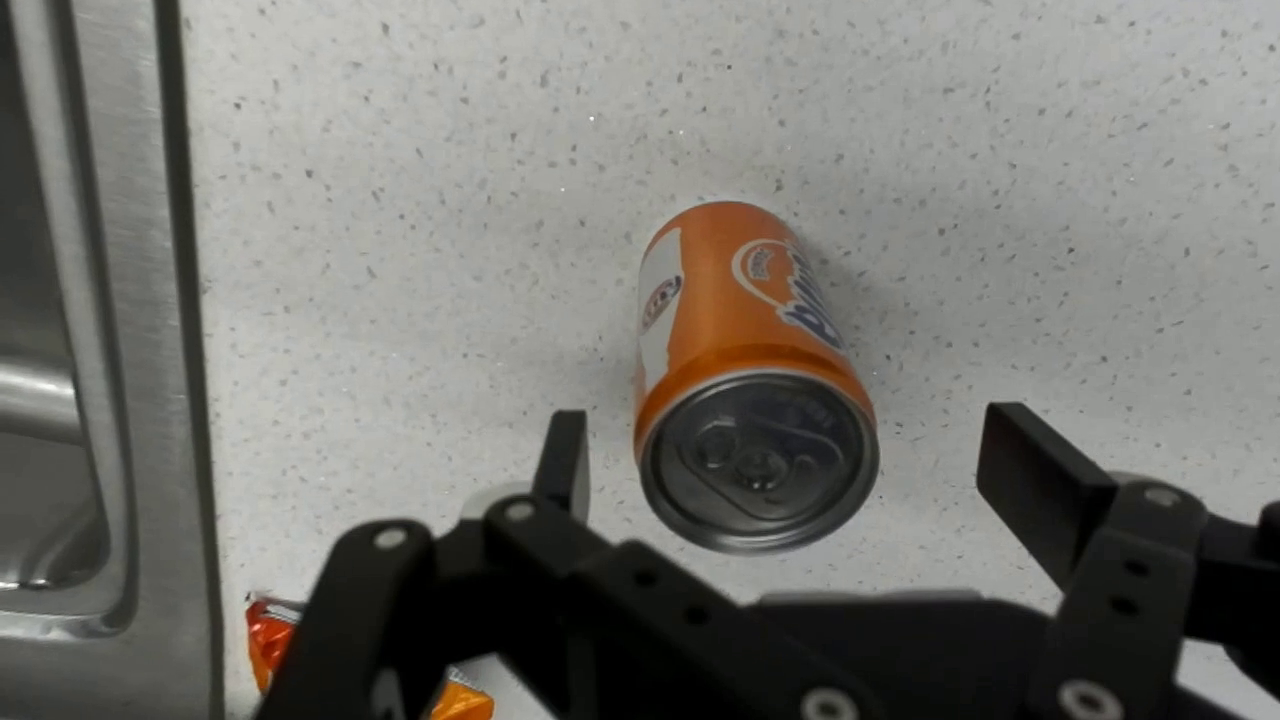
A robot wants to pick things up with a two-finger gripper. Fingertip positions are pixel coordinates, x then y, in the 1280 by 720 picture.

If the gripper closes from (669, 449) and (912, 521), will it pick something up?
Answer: No

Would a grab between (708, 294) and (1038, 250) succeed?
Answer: No

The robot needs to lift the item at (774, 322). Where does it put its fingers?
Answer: [[600, 417], [893, 363]]

